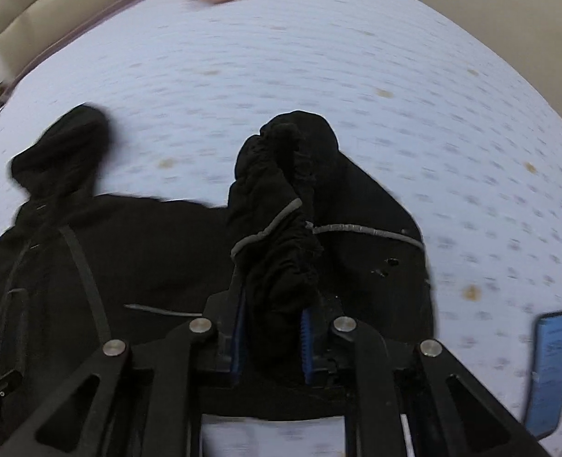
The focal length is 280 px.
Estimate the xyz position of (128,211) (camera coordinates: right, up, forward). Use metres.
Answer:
(-0.228, 0.022, 0.376)

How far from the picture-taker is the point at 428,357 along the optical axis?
0.220ft

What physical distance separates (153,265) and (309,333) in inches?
11.32

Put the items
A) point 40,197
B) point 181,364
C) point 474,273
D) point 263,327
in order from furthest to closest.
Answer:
point 40,197, point 474,273, point 263,327, point 181,364

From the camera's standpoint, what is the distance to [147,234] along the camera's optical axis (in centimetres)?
34.8

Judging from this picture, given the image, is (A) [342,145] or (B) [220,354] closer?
(B) [220,354]

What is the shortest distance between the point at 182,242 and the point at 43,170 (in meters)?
0.383

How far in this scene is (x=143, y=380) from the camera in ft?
0.218

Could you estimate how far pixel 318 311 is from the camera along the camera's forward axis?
9.4cm

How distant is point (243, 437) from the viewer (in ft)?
0.766

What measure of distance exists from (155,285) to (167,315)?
0.040 metres

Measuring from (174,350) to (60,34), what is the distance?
1.707 m

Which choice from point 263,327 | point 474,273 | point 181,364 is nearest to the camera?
point 181,364

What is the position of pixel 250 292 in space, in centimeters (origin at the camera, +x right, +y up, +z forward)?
(-1.1, -2.5, 10.6)

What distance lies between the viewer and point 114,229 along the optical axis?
1.177ft

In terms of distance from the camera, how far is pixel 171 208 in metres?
0.372

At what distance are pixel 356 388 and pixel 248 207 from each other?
0.257 feet

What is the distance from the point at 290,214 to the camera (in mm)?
107

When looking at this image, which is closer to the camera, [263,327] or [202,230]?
[263,327]

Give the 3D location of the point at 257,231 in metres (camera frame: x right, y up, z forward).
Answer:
(-0.009, -0.001, 0.108)

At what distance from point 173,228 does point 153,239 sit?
3.2cm

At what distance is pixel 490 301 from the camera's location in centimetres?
26.2

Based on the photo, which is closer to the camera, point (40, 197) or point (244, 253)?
point (244, 253)
